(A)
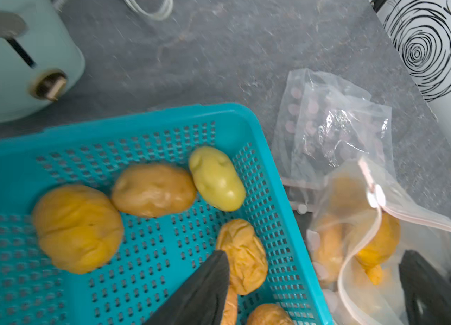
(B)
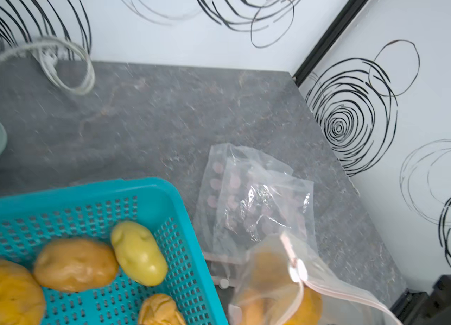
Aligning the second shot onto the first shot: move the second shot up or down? Up.
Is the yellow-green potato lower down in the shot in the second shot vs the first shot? Yes.
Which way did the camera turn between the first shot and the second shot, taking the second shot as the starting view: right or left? Left.
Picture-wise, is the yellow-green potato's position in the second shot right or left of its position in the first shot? Left.
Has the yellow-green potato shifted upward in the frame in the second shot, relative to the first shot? No.
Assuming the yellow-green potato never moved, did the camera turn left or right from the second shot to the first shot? Left.
